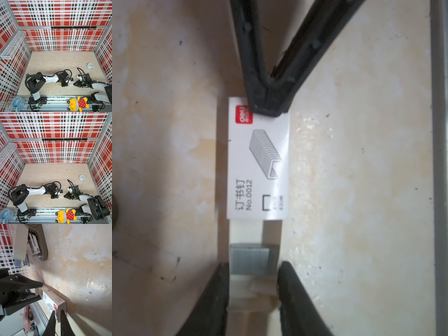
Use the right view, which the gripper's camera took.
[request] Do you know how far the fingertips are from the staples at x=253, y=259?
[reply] That's about 1.1 centimetres.
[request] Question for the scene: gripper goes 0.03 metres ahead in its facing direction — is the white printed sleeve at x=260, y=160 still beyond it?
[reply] no
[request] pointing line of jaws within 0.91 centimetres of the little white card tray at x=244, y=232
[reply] no
